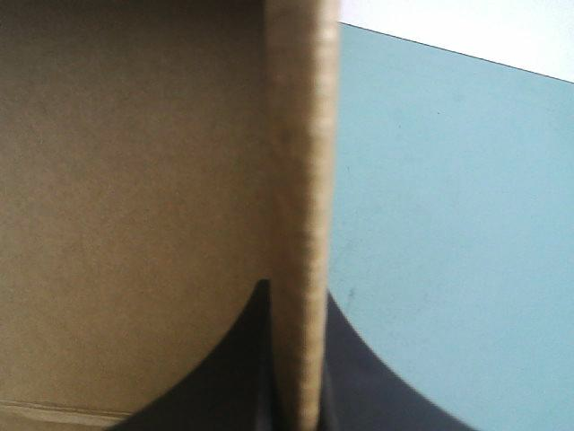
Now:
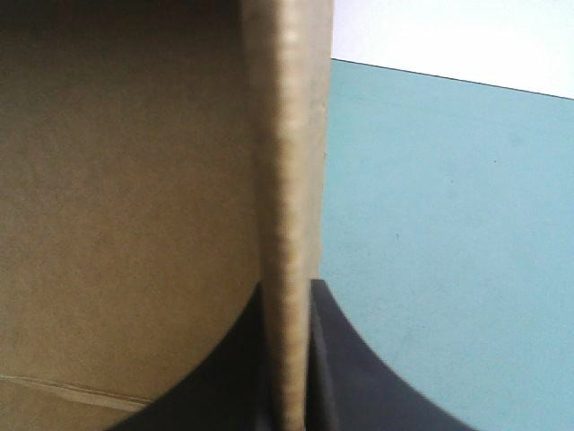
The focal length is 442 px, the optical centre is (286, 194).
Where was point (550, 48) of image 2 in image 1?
[496, 20]
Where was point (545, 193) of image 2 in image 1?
[474, 141]
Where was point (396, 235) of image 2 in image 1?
[345, 167]
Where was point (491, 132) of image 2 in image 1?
[436, 88]
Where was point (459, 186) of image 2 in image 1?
[403, 130]
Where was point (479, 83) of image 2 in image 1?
[431, 45]
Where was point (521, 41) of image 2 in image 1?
[472, 12]
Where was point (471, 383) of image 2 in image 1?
[392, 284]
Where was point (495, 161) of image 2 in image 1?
[436, 112]
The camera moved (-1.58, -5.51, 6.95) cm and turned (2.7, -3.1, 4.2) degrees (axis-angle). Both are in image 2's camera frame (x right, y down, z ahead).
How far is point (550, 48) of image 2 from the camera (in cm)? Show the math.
Match in image 1: (496, 20)
Lens distortion: small
Corrected for the turn = (496, 20) rotated by (-2.7, 3.1, -4.2) degrees = (509, 24)
Disparity in x = 509 - 550 = -41 px
Pixels from centre = 509 - 286 = 223 px
Depth = (focal length * move right - pixels from centre * move ahead) / disparity = (442 * (-1.58) - 223 * 6.95) / (-41) = (-698.36 - 1549.85) / (-41) = -2248.21 / (-41) = 54.8 cm
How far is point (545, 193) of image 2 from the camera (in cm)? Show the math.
Match in image 1: (474, 141)
Lens distortion: small
Corrected for the turn = (474, 141) rotated by (-2.7, 3.1, -4.2) degrees = (498, 146)
Disparity in x = 498 - 545 = -47 px
Pixels from centre = 498 - 286 = 212 px
Depth = (focal length * move right - pixels from centre * move ahead) / disparity = (442 * (-1.58) - 212 * 6.95) / (-47) = (-698.36 - 1473.4) / (-47) = -2171.76 / (-47) = 46.2 cm
